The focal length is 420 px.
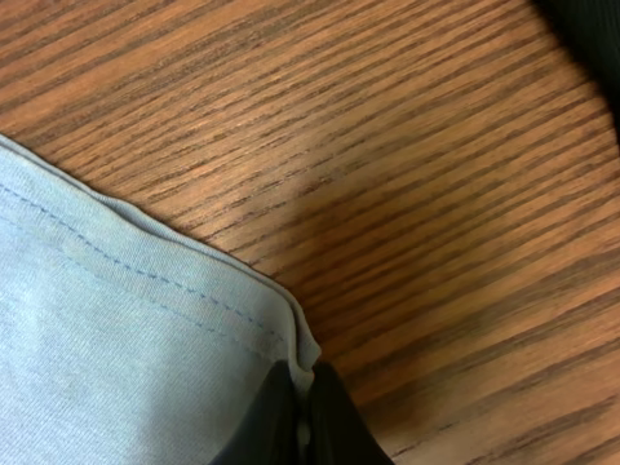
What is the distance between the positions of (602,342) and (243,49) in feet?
0.360

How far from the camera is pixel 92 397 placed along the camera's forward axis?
0.097 metres

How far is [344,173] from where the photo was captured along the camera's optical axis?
0.099m

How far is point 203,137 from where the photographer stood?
0.099 meters

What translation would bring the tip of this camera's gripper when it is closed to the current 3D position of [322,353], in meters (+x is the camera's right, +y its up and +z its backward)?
(0.005, 0.006, -0.004)

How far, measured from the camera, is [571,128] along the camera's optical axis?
0.099 meters

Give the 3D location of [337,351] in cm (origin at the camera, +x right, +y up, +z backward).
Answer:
(0.7, -2.8, -9.9)

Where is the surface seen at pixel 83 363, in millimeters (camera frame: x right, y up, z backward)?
(-53, -31, -97)

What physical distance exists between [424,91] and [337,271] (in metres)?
0.047

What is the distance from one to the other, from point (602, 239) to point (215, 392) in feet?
0.320

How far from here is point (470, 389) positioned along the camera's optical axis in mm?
100

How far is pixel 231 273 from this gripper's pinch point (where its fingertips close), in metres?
0.030

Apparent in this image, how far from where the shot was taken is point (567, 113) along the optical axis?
0.099m

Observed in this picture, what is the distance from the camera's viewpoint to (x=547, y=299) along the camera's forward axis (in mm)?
99

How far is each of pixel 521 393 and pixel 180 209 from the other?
0.302ft

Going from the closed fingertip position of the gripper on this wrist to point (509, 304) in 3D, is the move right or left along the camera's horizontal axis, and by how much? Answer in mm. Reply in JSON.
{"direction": "right", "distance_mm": 49}

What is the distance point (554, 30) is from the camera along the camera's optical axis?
98 mm

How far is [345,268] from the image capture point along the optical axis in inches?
3.90

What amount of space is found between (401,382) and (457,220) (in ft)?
0.133

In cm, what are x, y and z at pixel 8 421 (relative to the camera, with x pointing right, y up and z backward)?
(-7.2, -4.5, -9.8)

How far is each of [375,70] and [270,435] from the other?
80mm
